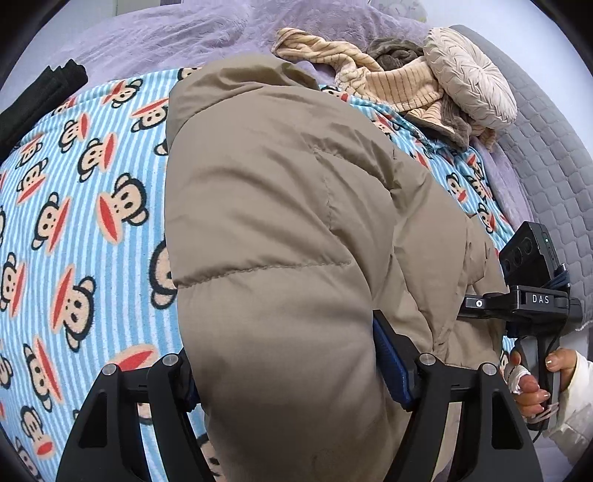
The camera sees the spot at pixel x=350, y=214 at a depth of 11.0 cm.
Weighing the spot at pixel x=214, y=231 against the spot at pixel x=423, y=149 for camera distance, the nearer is the spot at pixel x=214, y=231.
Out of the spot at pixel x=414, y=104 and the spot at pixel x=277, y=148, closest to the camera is the spot at pixel x=277, y=148.
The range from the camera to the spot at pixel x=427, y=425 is 4.3 cm.
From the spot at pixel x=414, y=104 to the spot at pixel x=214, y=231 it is 61.6 cm.
